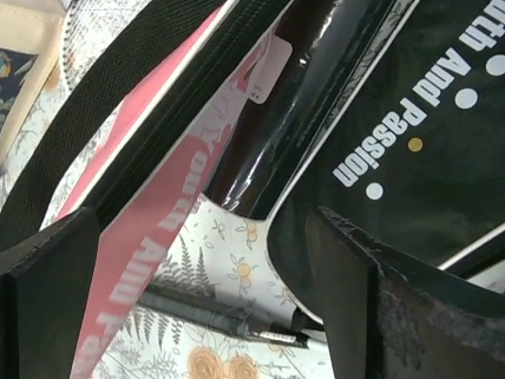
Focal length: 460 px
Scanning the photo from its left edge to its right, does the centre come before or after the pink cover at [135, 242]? after
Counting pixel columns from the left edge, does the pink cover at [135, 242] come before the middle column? yes
